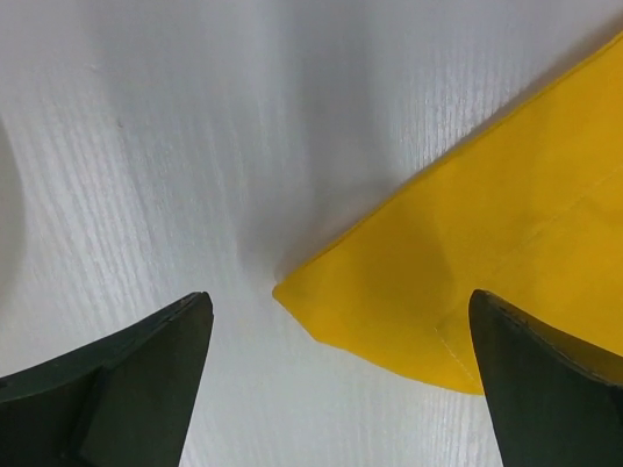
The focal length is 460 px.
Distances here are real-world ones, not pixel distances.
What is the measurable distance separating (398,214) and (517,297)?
2.26 inches

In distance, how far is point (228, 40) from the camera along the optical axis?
0.141m

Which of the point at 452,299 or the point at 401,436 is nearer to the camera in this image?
the point at 452,299

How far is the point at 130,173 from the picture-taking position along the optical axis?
0.510 ft

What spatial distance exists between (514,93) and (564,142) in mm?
25

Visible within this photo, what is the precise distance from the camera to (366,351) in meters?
0.178

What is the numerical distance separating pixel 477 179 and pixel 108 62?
12.5 cm

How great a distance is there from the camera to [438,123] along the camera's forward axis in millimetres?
150

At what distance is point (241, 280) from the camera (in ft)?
0.557

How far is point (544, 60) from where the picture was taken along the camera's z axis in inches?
5.62

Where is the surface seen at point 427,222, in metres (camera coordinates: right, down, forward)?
(0.041, -0.004, 0.159)

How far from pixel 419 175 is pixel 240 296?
0.079 metres

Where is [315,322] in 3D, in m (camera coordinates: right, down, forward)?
(0.002, 0.034, 0.175)

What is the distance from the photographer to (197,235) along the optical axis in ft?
0.536

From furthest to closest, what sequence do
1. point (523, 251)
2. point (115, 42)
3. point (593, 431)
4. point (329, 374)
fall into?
point (329, 374), point (523, 251), point (115, 42), point (593, 431)

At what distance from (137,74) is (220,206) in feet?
0.158

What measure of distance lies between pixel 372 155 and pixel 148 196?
3.06 inches

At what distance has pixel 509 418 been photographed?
110 millimetres

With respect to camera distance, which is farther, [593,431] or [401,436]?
[401,436]

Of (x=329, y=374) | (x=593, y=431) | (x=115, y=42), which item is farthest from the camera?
(x=329, y=374)

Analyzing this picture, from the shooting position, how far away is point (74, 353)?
0.097 metres

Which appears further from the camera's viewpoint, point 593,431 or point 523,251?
point 523,251

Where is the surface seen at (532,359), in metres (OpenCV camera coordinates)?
(0.049, 0.028, 0.097)
